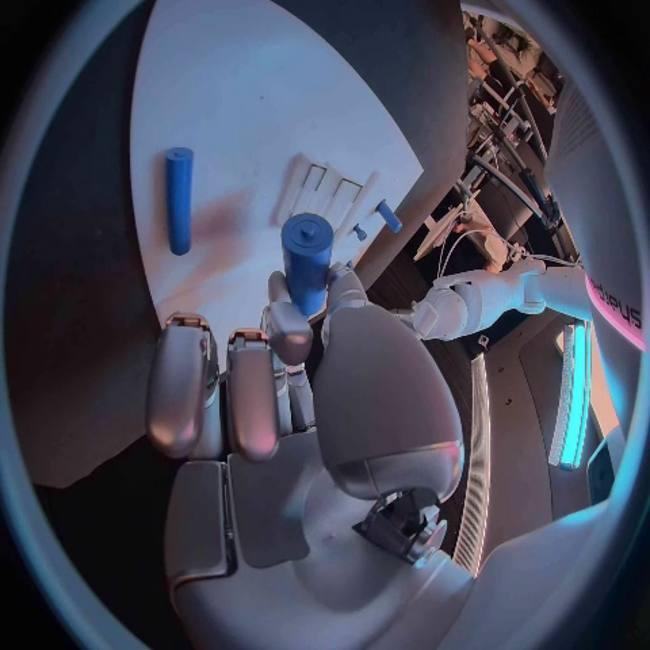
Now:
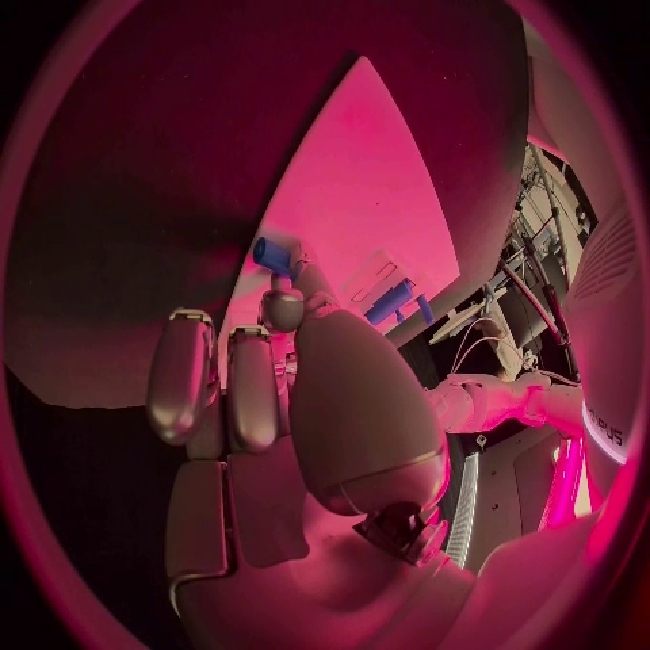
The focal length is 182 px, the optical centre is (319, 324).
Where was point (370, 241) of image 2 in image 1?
[278, 150]
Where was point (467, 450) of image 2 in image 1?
[471, 351]
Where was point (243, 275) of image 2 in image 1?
[146, 258]
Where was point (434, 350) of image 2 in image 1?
[420, 266]
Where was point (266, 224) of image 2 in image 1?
[138, 192]
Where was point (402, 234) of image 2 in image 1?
[322, 128]
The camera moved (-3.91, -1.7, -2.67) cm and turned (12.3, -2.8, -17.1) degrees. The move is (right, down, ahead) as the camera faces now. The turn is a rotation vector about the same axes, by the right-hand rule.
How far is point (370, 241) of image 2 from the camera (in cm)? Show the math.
Match in image 1: (278, 150)
Lens distortion: too large to triangulate
Depth by eye ≈ 14.1 cm
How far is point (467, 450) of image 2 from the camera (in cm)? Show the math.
Match in image 1: (471, 351)
Lens distortion: too large to triangulate
Depth by eye ≈ 216.3 cm
